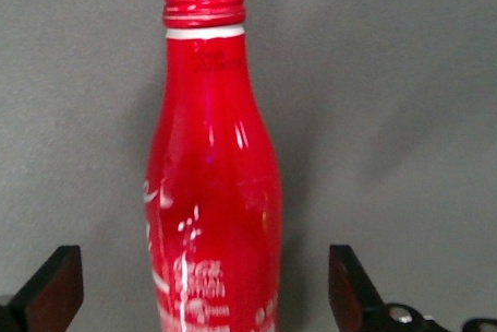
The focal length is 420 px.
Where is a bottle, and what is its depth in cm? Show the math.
Pixel: (214, 186)
Endpoints: (147, 168), (278, 168)
Apparent size = 278 − 147 = 131 px
True size ≈ 4.2 cm
Depth = focal length × true size / apparent size = 420 × 4.2 / 131 = 13.5 cm
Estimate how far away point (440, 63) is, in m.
0.170
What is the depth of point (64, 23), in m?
0.158
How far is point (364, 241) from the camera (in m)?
0.188
